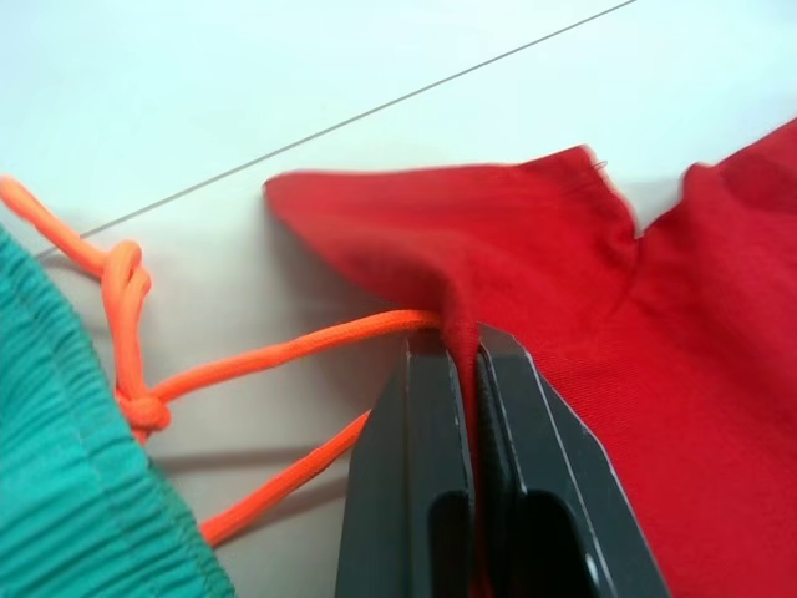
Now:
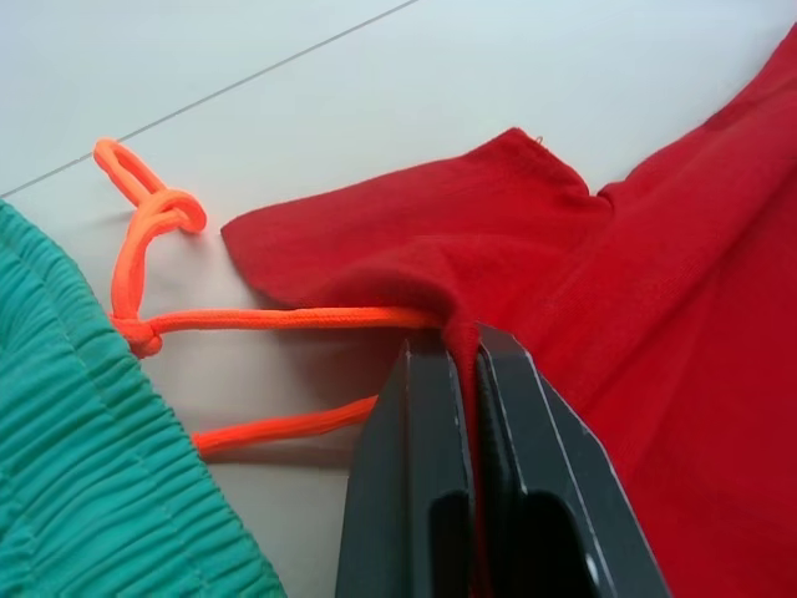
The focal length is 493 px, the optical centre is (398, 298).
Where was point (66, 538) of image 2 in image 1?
out of view
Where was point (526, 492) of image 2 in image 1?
on the gripper
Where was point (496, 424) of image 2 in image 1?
on the gripper
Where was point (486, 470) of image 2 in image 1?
on the gripper
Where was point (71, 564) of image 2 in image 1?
out of view
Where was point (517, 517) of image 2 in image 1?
on the gripper
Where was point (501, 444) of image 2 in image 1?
on the gripper
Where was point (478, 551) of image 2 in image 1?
on the gripper
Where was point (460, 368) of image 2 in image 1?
on the gripper
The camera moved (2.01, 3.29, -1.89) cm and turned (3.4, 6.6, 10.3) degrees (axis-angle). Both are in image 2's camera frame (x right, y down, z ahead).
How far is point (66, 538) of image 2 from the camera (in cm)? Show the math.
Match in image 1: out of view, so can't triangulate
Depth by eye ≈ 7.3 cm
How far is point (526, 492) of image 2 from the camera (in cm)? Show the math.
Match in image 1: it moves with the camera, so can't triangulate
Depth by eye ≈ 5.7 cm
